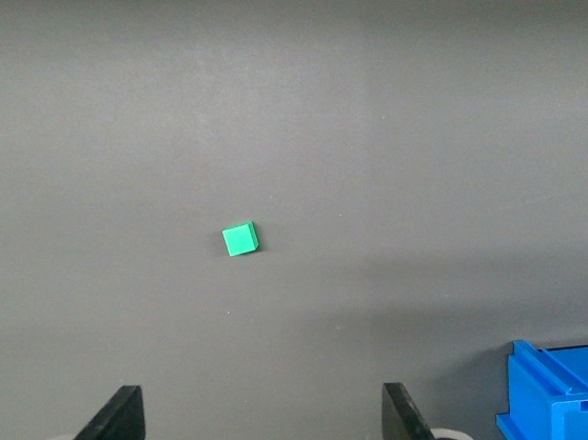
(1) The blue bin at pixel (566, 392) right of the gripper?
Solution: yes
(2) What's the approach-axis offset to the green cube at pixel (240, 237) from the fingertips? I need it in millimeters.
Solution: approximately 374 millimeters
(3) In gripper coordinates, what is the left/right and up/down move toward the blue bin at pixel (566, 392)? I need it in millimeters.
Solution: 319 millimeters to the right, 114 millimeters down
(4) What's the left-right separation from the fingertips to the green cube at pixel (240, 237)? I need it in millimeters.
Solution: 54 millimeters to the left
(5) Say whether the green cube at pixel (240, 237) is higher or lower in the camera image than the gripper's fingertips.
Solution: higher
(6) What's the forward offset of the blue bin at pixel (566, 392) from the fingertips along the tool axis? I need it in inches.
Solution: approximately 11.0 inches
